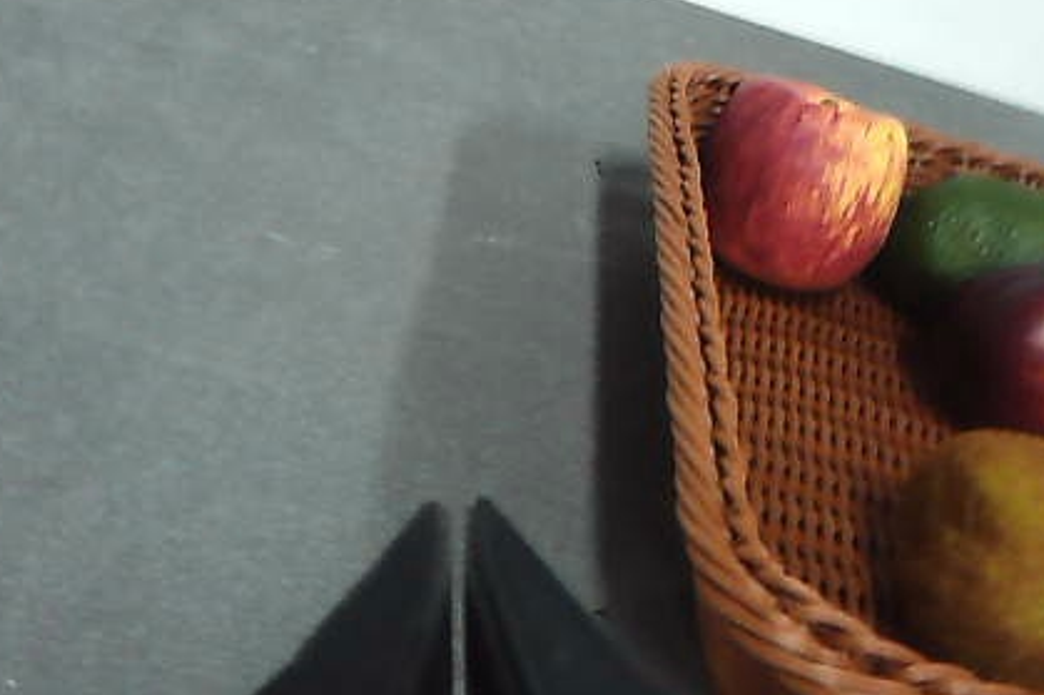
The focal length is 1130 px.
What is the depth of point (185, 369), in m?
0.307
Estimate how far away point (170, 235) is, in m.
0.356
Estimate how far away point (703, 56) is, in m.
0.652
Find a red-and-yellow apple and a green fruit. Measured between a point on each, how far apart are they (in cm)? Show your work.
Red-and-yellow apple: pixel (803, 168), depth: about 37.8 cm
Green fruit: pixel (1020, 561), depth: about 26.0 cm
Gap across the image: about 10.1 cm
Depth gap = 37.8 - 26.0 = 11.8 cm
Total distance = sqrt(gap across the image^2 + depth gap^2) = sqrt(10.1^2 + 11.8^2) = 15.5 cm
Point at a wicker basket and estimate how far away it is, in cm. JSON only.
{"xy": [803, 422], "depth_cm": 35.3}
